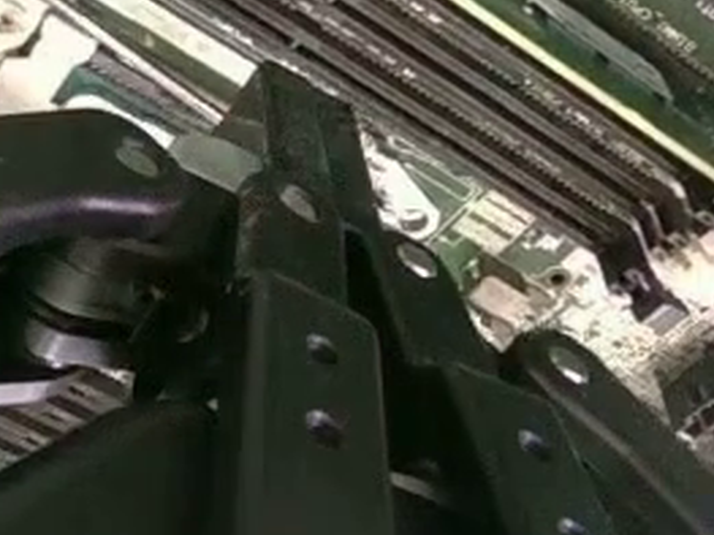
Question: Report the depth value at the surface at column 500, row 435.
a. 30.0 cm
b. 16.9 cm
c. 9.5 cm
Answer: c

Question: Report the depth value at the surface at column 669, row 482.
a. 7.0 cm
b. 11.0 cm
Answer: b

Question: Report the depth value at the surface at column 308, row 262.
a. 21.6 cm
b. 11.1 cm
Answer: b

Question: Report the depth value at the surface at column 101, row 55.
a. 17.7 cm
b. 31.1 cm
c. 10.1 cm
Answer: a

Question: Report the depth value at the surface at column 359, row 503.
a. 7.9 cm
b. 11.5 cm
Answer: a

